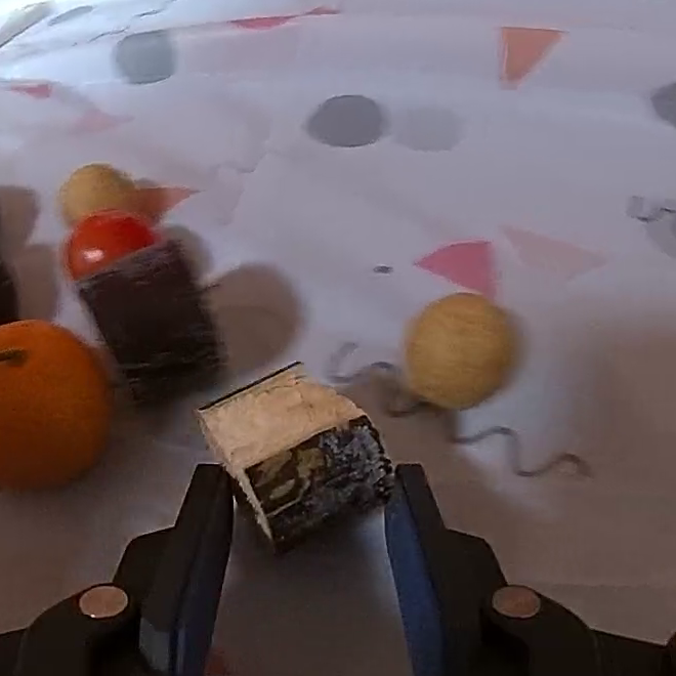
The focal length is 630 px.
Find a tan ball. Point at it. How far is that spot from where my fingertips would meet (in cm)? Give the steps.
Where the fingertips would meet: pixel (310, 488), depth ≈ 12.9 cm
Tan ball: pixel (460, 340), depth ≈ 13.9 cm
Ahead = object depth - fingertip depth = 13.9 - 12.9 = 1.0 cm
Right of the fingertips ≈ 3.4 cm
Down from the fingertips ≈ -3.1 cm
Distance = sqrt(ahead^2 + right^2 + down^2) = sqrt(1.0^2 + 3.4^2 + (-3.1)^2) = 4.7 cm
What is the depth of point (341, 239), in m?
0.19
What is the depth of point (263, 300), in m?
0.18
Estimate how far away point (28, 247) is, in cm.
20.0
